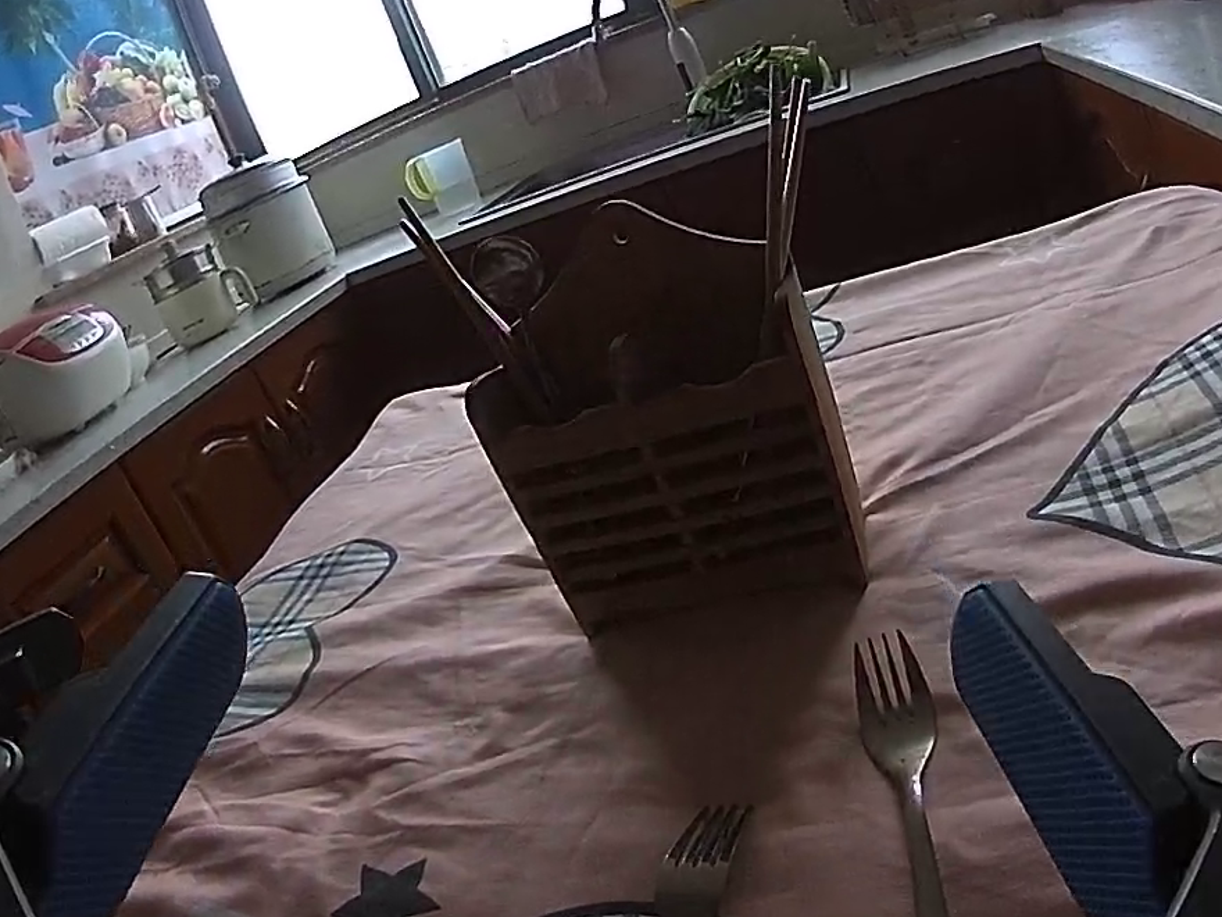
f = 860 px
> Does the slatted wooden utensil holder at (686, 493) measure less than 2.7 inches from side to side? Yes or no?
No
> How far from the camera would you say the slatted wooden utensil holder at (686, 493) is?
14.2 inches
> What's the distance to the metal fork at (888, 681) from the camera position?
11.3 inches
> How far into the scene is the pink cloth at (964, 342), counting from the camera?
20.6 inches
